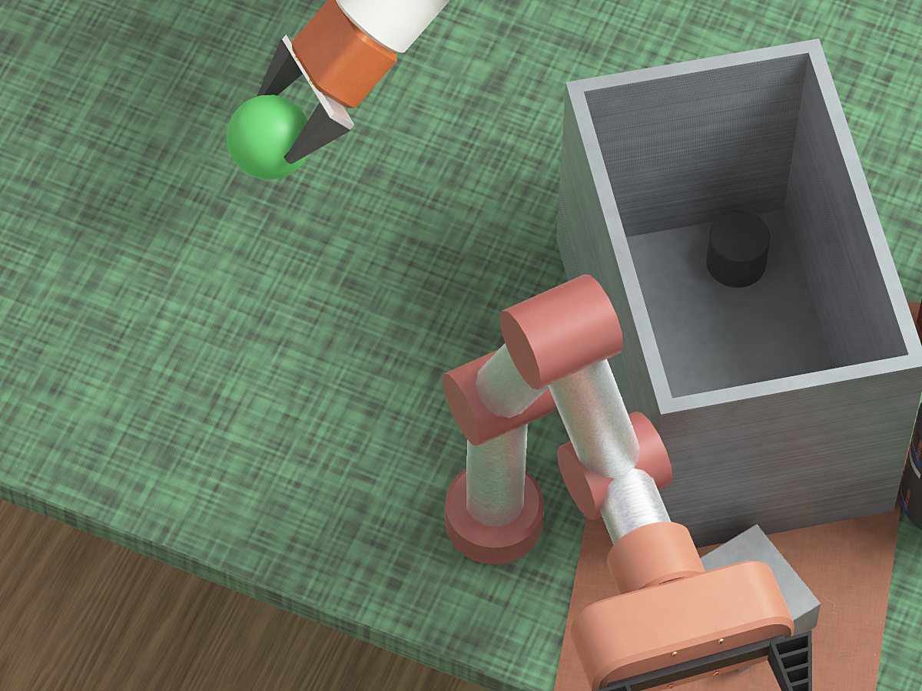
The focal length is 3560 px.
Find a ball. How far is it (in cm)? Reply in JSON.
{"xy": [265, 136], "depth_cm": 276.2}
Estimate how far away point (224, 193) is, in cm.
292.4
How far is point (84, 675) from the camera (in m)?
3.361
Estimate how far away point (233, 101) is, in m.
2.972
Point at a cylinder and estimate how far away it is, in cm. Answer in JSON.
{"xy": [737, 249], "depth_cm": 284.6}
